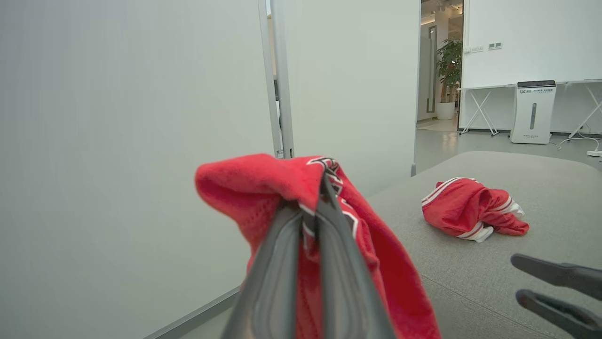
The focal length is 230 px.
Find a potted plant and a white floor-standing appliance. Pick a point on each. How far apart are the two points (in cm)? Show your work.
Potted plant: at (451, 56), depth ~ 399.7 cm
White floor-standing appliance: at (534, 110), depth ~ 230.3 cm
Gap in the image plane ~ 135.7 cm
Depth gap = 399.7 - 230.3 = 169.4 cm
Total distance = sqrt(gap in the image plane**2 + depth gap**2) = sqrt(135.7**2 + 169.4**2) = 217.1 cm
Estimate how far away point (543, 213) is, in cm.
49.4
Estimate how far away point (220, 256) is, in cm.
69.7
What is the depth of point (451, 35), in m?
4.017
